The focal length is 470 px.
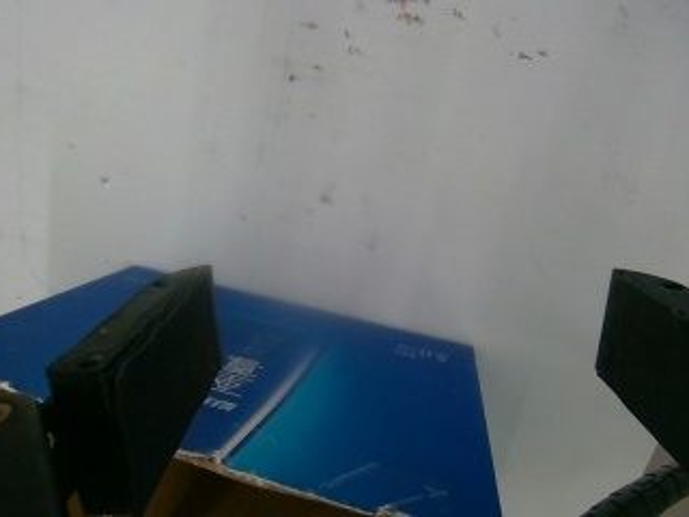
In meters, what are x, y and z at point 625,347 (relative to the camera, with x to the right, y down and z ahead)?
(0.052, 0.017, 0.084)

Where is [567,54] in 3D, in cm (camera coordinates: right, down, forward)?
(12.6, -11.5, 25.8)

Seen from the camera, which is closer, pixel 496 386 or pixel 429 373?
pixel 429 373

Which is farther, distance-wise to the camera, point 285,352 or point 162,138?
point 162,138

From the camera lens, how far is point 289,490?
0.543 feet

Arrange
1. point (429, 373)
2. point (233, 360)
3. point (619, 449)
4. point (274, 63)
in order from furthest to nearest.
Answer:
point (619, 449), point (274, 63), point (429, 373), point (233, 360)

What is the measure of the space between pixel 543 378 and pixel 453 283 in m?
0.09

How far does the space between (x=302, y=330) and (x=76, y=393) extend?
0.742ft

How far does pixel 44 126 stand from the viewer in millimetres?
324

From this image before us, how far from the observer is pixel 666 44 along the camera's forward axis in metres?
0.25

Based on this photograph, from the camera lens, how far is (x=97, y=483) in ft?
0.22

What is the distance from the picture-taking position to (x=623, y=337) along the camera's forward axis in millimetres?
85

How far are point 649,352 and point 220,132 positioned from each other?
0.914 ft

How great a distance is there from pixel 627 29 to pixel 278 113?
0.671 feet

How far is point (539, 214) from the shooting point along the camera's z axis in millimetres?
281

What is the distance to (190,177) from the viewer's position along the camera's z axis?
31.5 cm

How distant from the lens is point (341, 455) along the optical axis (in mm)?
186
